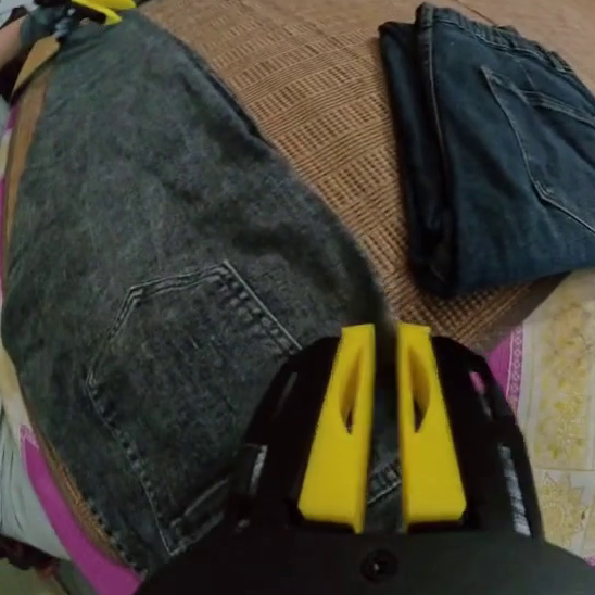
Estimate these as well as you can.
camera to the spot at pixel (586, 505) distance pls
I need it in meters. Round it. 0.15 m.
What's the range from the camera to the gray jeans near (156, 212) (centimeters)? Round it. 29 cm.
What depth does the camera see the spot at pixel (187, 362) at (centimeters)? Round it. 22 cm.
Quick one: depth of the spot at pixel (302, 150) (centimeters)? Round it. 29 cm.
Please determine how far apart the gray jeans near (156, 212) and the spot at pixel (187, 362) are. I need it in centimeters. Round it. 15 cm.
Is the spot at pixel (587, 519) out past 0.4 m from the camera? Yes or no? No.
